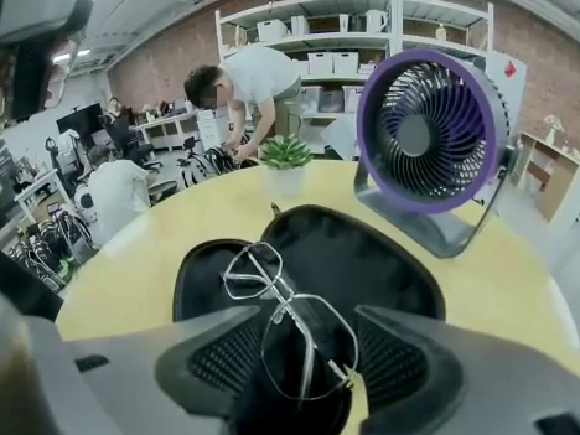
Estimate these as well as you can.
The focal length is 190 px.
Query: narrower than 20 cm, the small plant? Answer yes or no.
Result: Yes
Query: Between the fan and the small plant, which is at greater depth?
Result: The small plant
